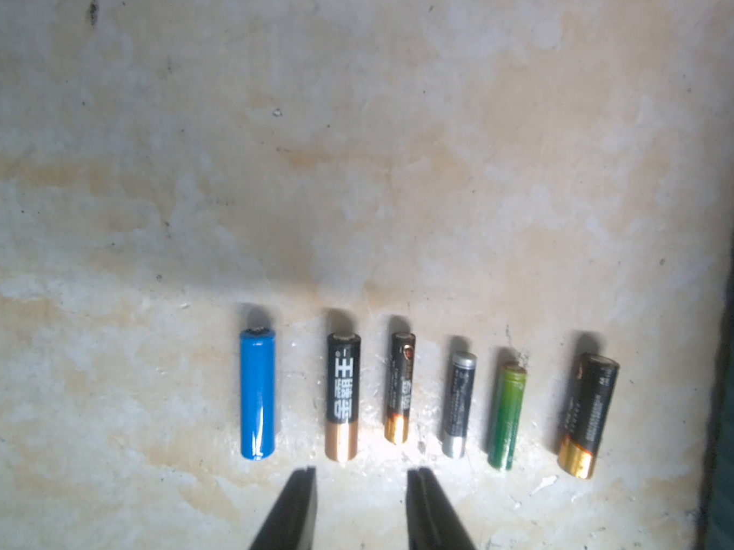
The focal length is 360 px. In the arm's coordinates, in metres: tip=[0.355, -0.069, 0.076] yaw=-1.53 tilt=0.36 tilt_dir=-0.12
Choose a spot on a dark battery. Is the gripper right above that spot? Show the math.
Dark battery: pixel (403, 341)
Going straight down, the gripper lands at: (363, 386)
Gap right in the image ≈ 0.016 m
Gap up in the image ≈ 0.021 m
Image right, in the arm's axes = (cos(yaw), sin(yaw)) = (cos(-1.53), sin(-1.53)) = (0.041, -0.999)
Image up, in the arm's axes = (-sin(yaw), cos(yaw)) = (0.999, 0.041)
Move = gap right × image right + gap up × image up = 0.016 × (0.041, -0.999) + 0.021 × (0.999, 0.041) = (0.022, -0.015) m
New position = tip + move = (0.355, -0.069) + (0.022, -0.015) = (0.377, -0.084) m
Distance to move = √(0.022² + (-0.015)²) = 0.027 m
Lined up (within 0.02 m)? 0.027 ≥ 0.02, so no
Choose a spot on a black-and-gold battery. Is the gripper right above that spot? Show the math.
Black-and-gold battery: pixel (342, 345)
Going straight down, the gripper lands at: (363, 386)
Gap right in the image ≈ -0.009 m
Gap up in the image ≈ 0.021 m
Image right, in the arm's axes = (cos(yaw), sin(yaw)) = (cos(-1.53), sin(-1.53)) = (0.041, -0.999)
Image up, in the arm's axes = (-sin(yaw), cos(yaw)) = (0.999, 0.041)
Move = gap right × image right + gap up × image up = -0.009 × (0.041, -0.999) + 0.021 × (0.999, 0.041) = (0.021, 0.010) m
New position = tip + move = (0.355, -0.069) + (0.021, 0.010) = (0.376, -0.059) m
Distance to move = √(0.021² + 0.010²) = 0.023 m
Lined up (within 0.02 m)? 0.023 ≥ 0.02, so no
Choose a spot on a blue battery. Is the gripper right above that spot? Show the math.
Blue battery: pixel (255, 339)
Going straight down, the gripper lands at: (363, 386)
Gap right in the image ≈ -0.042 m
Gap up in the image ≈ 0.024 m
Image right, in the arm's axes = (cos(yaw), sin(yaw)) = (cos(-1.53), sin(-1.53)) = (0.041, -0.999)
Image up, in the arm's axes = (-sin(yaw), cos(yaw)) = (0.999, 0.041)
Move = gap right × image right + gap up × image up = -0.042 × (0.041, -0.999) + 0.024 × (0.999, 0.041) = (0.022, 0.043) m
New position = tip + move = (0.355, -0.069) + (0.022, 0.043) = (0.377, -0.026) m
Distance to move = √(0.022² + 0.043²) = 0.048 m
Lined up (within 0.02 m)? 0.048 ≥ 0.02, so no
